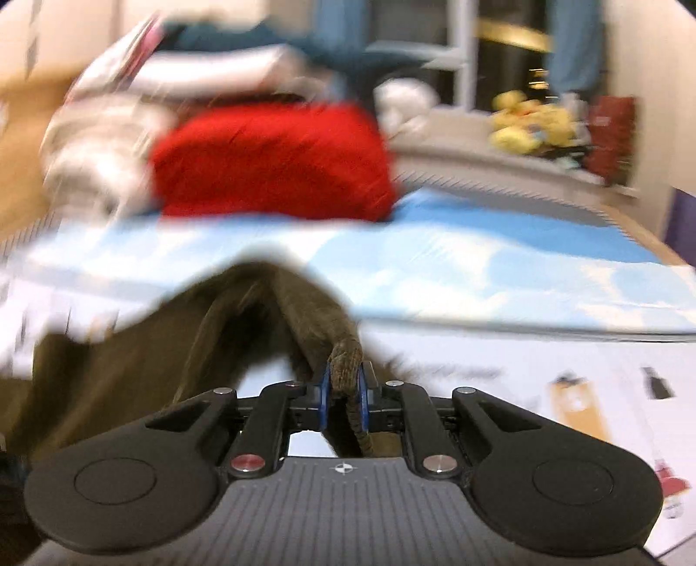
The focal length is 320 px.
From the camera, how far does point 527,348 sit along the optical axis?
0.375 meters

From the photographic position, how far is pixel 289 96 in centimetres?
66.2

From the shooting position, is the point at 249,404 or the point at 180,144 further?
the point at 180,144

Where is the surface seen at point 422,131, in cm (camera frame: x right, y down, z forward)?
(27.5, -57.3, 104.1)

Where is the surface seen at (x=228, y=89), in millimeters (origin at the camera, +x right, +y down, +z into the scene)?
(-285, -493, 646)

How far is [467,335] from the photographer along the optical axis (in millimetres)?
404

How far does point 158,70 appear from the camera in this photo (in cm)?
66.1

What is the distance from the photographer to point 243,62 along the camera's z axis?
634 millimetres

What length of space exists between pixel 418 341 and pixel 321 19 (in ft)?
5.692

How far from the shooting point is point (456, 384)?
0.335 m

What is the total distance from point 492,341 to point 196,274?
0.486 meters

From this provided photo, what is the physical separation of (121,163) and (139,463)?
3.085 ft

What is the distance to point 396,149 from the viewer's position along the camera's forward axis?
41.34 inches

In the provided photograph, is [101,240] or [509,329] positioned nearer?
[509,329]

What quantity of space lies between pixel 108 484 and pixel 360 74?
84.4cm

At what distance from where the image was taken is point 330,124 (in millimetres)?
651

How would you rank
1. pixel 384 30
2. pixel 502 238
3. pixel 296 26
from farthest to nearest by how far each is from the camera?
1. pixel 384 30
2. pixel 296 26
3. pixel 502 238

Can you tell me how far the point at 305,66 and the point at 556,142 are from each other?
0.932 meters

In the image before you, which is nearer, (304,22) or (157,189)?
(157,189)

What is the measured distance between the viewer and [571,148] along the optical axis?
95.2 cm

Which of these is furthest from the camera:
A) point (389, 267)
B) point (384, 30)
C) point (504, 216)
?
point (384, 30)

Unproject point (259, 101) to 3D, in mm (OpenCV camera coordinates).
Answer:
(-203, -454, 662)

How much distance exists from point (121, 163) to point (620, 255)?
1355 mm
